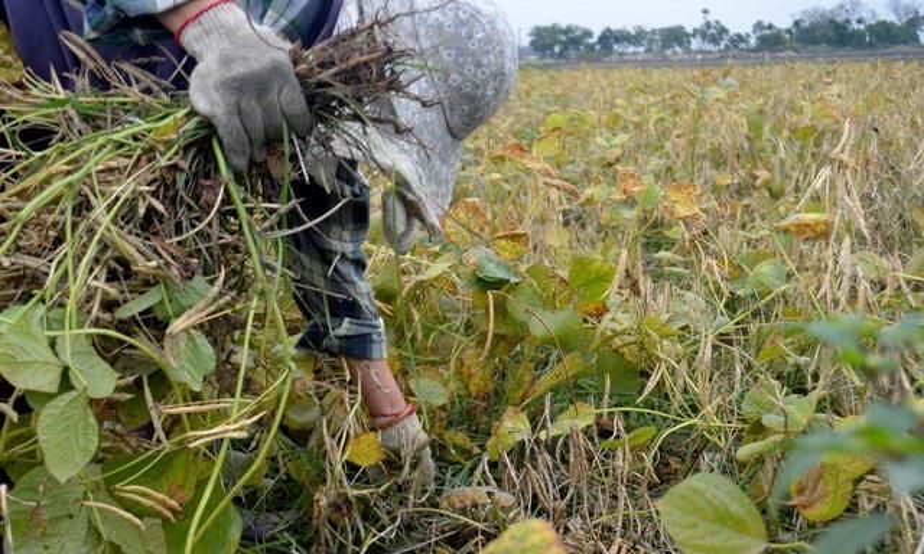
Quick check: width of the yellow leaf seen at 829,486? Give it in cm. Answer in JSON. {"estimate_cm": 5.7}
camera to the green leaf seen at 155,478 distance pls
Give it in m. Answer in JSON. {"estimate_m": 1.800}
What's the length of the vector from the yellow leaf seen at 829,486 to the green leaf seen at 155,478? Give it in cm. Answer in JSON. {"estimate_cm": 71.2}
